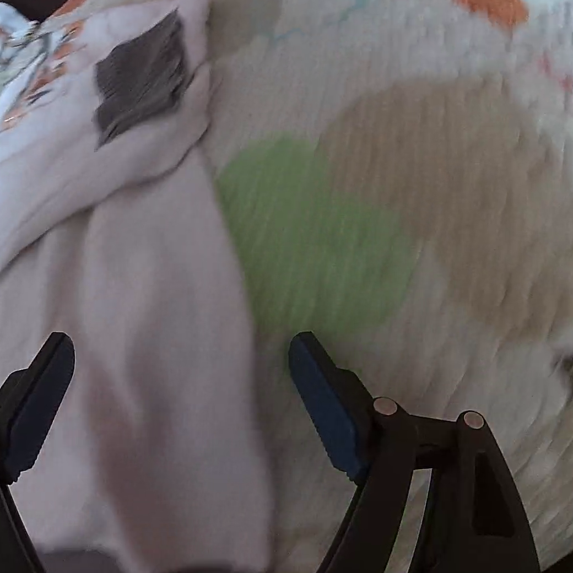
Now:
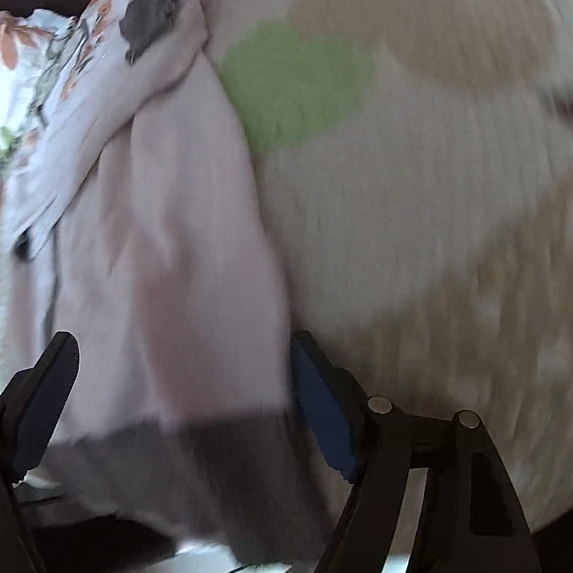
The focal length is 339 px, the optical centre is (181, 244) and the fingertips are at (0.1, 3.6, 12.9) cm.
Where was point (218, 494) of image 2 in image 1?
out of view
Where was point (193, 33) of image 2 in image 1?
[193, 122]
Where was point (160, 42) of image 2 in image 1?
[152, 124]
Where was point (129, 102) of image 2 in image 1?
[94, 190]
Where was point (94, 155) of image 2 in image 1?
[36, 233]
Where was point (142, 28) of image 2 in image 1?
[128, 90]
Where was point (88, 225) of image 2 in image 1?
[20, 315]
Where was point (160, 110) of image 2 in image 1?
[130, 207]
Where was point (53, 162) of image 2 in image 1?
out of view
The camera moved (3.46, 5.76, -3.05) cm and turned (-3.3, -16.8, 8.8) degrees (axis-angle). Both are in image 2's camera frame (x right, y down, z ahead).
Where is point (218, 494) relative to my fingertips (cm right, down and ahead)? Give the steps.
Same point in image 1: out of view, so can't triangulate
Depth by eye ≈ 10.8 cm
Right of the camera ≈ 1.5 cm
Down from the camera ≈ 10.0 cm
Offset = (right, down, depth) − fingertips = (1.5, 10.0, 10.8) − (0.1, 3.6, 12.9) = (1.4, 6.4, -2.1) cm
Between the fingers? no
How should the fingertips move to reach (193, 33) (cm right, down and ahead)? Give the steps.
Same point in image 1: (193, 122)
Lens distortion: noticeable, but triangulation still works here
Without the rotation = (193, 122) rotated by (3.3, 16.8, -8.8) degrees = (275, 85)
Parallax in x = 275 − 193 = 82 px
Pixels from centre = 275 − 181 = 94 px
Depth = (focal length × move right − pixels from centre × move ahead) ÷ parallax = (339 × 3.46 − 94 × (-3.05)) ÷ 82 = (1172.94 − (-286.7)) ÷ 82 = 1459.64 ÷ 82 = 17.8 cm
Right of the camera ≈ 0.7 cm
Down from the camera ≈ -12.9 cm
Offset = (right, down, depth) − fingertips = (0.7, -12.9, 17.8) − (0.1, 3.6, 12.9) = (0.6, -16.5, 4.9) cm
Between the fingers? no
